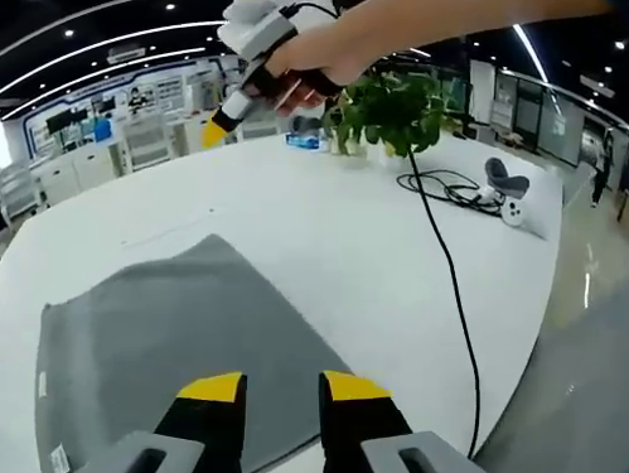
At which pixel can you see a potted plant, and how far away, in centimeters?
(390, 111), 65.4 centimeters

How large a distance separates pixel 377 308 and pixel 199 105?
3.54 meters

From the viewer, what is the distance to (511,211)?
50.6 cm

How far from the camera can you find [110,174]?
6.447 feet

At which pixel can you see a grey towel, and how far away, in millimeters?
(164, 342), 259 millimeters

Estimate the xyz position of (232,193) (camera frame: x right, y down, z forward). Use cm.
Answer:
(-19.5, -10.4, 61.6)

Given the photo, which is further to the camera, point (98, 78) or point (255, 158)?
point (98, 78)

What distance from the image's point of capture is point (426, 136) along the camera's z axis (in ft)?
2.06

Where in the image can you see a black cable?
(455, 288)

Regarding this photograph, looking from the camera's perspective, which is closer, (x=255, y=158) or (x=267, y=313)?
(x=267, y=313)

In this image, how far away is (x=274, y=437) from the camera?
183 mm

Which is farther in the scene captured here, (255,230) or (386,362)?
(255,230)

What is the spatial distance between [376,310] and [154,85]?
6.61m

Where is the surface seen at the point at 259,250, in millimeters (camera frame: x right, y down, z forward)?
(-89, 22, 421)

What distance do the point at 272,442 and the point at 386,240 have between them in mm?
356

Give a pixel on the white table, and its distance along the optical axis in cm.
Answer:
[328,218], 50.7 cm

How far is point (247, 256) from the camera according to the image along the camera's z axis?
40.6cm

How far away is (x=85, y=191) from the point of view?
1.83m

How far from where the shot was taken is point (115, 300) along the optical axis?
12.08 inches

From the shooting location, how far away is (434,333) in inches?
11.07

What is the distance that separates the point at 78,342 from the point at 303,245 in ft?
1.24
